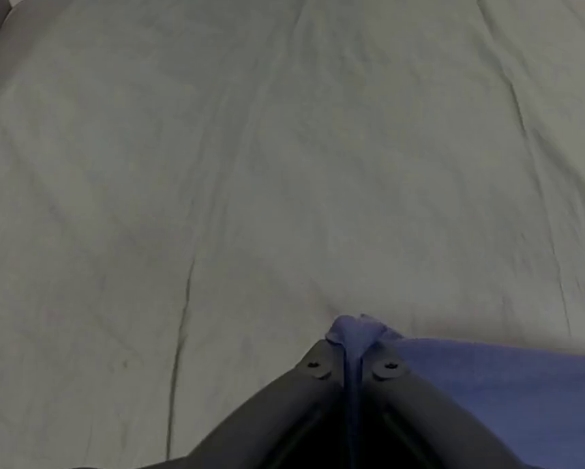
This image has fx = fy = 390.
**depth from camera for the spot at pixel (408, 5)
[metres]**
0.476 metres

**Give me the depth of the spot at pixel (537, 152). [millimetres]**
314 millimetres

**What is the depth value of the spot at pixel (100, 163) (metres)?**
0.340 metres

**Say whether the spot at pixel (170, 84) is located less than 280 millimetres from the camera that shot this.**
nope

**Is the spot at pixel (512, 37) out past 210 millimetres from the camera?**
yep

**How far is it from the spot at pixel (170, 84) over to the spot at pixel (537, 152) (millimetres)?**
393 millimetres

